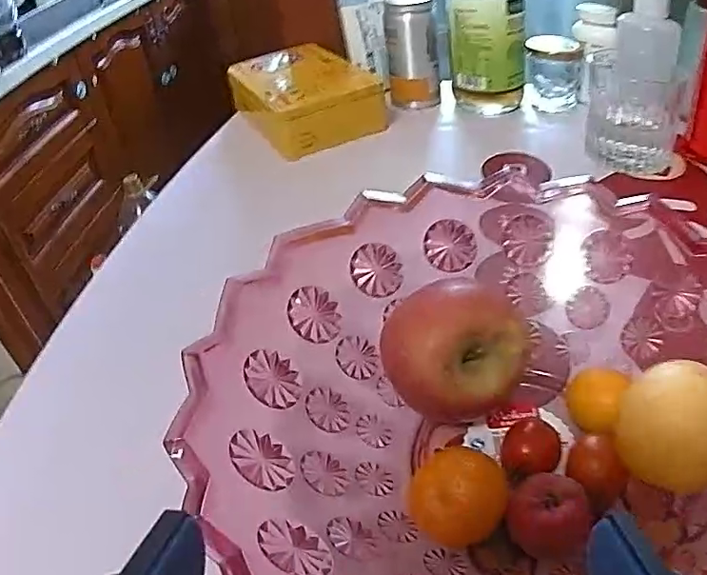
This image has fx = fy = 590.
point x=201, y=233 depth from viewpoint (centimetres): 43.5
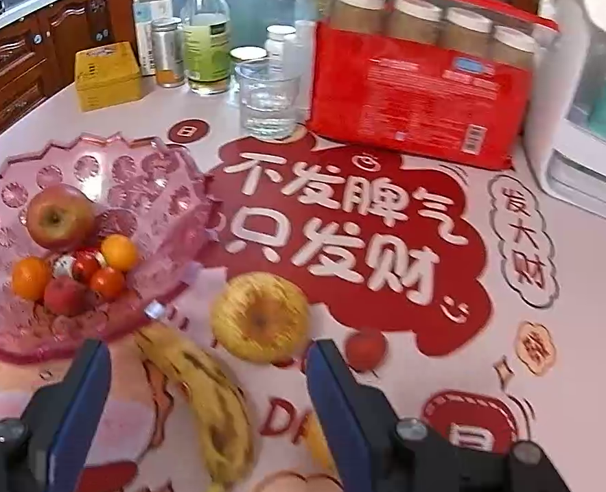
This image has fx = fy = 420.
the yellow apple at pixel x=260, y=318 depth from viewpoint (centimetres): 28.4
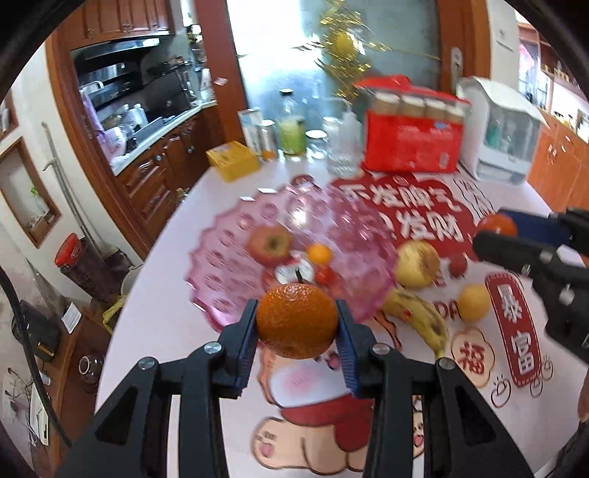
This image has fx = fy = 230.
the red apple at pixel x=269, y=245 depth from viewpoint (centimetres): 31.1
